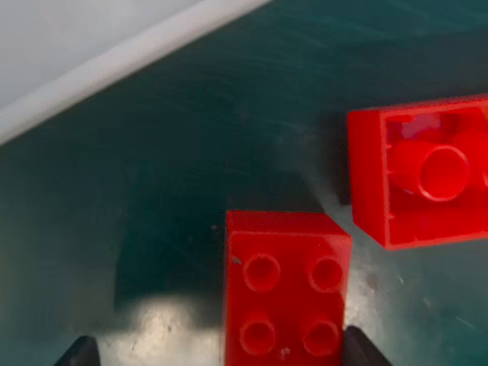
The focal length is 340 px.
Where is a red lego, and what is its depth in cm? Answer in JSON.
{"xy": [284, 319], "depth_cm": 8.4}
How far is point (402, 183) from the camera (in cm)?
8.9
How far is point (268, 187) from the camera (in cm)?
10.4
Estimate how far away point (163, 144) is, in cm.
10.1
